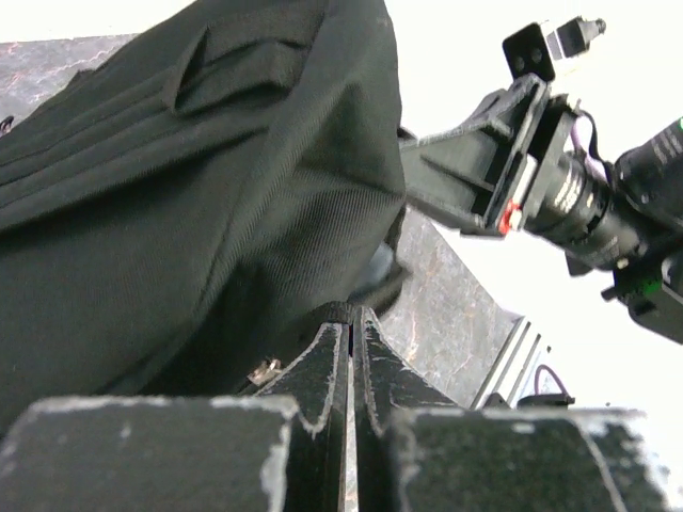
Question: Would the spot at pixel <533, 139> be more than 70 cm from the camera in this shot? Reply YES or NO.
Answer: NO.

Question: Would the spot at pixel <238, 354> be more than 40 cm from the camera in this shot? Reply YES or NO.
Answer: NO.

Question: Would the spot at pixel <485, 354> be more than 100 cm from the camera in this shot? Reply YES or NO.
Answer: NO.

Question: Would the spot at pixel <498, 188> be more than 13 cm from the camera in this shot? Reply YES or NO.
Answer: YES.

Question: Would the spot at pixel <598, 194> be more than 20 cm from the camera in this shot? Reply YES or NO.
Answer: YES.

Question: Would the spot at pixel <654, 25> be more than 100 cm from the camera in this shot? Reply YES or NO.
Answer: NO.

